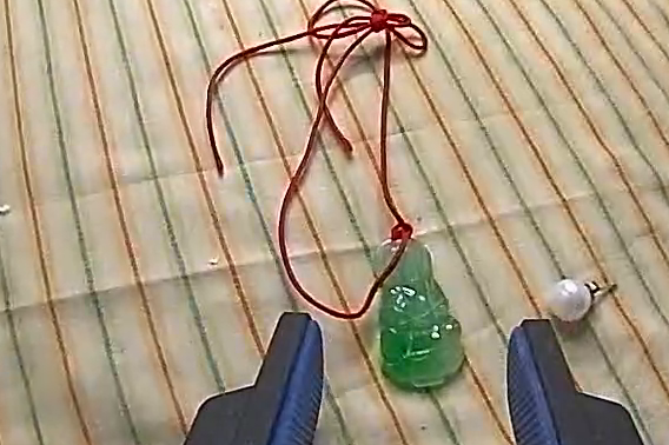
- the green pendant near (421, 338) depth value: 0.14 m.
